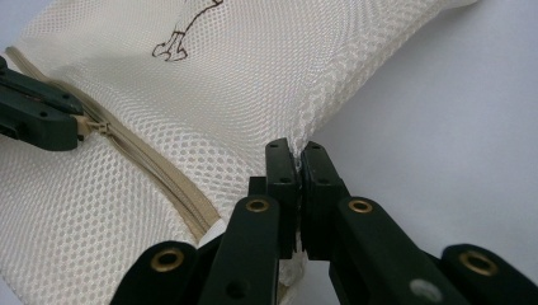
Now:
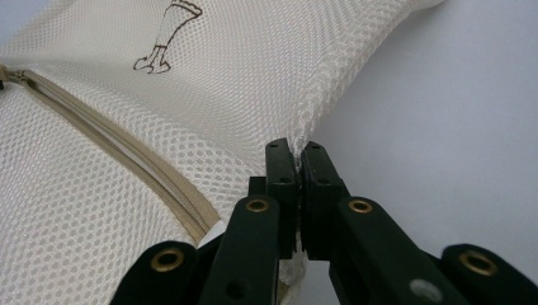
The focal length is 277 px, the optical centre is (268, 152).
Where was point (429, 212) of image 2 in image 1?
[475, 203]
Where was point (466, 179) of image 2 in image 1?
[517, 171]
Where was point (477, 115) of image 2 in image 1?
[532, 104]
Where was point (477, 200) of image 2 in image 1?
[531, 193]
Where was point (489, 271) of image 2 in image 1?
on the gripper
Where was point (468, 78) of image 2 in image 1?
[523, 65]
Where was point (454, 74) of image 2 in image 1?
[506, 61]
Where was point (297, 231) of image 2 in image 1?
on the gripper
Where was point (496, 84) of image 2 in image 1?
out of view
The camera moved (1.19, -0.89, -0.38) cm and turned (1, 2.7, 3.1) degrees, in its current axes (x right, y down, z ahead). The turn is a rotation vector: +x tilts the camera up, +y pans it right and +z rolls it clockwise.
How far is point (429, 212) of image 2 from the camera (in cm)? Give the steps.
In image 1: (475, 203)
Lens distortion: small
Without the rotation = (475, 203) rotated by (-1, -2.7, -3.1) degrees = (458, 196)
Shift in x = 458 - 429 = 29 px
Pixels from centre = 458 - 268 = 190 px
Depth = (focal length * move right - pixels from centre * move ahead) / shift = (277 * 1.19 - 190 * (-0.38)) / 29 = (329.63 - (-72.2)) / 29 = 401.83 / 29 = 13.9 cm
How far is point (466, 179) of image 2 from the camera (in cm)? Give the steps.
In image 1: (517, 171)
Lens distortion: small
Without the rotation = (517, 171) rotated by (-1, -2.7, -3.1) degrees = (495, 162)
Shift in x = 495 - 466 = 29 px
Pixels from centre = 495 - 268 = 227 px
Depth = (focal length * move right - pixels from centre * move ahead) / shift = (277 * 1.19 - 227 * (-0.38)) / 29 = (329.63 - (-86.26)) / 29 = 415.89 / 29 = 14.3 cm
